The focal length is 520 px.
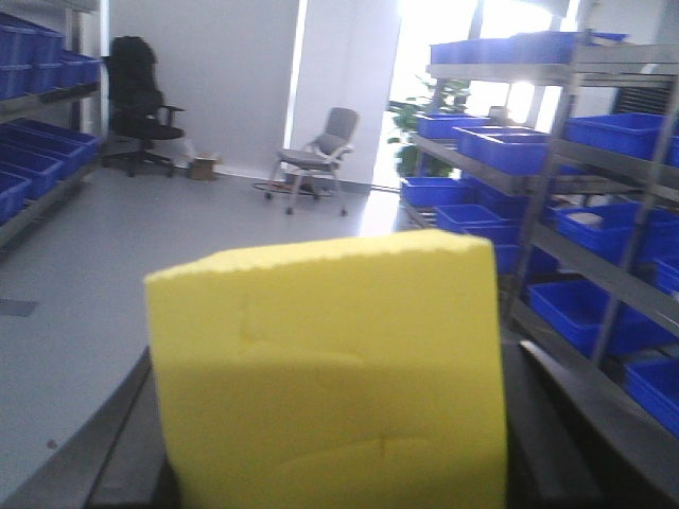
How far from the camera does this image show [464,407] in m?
0.077

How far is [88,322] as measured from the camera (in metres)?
2.152

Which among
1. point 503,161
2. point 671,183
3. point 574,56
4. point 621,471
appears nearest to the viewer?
point 621,471

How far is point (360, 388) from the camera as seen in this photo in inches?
2.98

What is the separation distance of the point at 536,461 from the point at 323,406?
3.2 cm

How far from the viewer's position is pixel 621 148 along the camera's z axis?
7.063 ft

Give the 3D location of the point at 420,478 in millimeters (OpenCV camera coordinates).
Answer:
(12, 36, 79)

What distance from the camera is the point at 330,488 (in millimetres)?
79

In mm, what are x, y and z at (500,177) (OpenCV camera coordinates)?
(880, -321, 2870)

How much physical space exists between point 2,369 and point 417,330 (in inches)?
82.24

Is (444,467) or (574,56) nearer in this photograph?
(444,467)

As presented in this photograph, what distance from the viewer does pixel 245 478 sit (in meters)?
0.079

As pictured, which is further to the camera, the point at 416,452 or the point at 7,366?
the point at 7,366

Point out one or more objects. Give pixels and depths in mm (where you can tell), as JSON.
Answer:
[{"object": "yellow foam block", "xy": [324, 362], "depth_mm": 75}, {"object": "black office chair", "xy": [139, 101]}]

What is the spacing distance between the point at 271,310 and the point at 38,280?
9.016 feet

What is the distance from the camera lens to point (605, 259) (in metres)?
2.117

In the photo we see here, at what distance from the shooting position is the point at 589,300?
2.607m
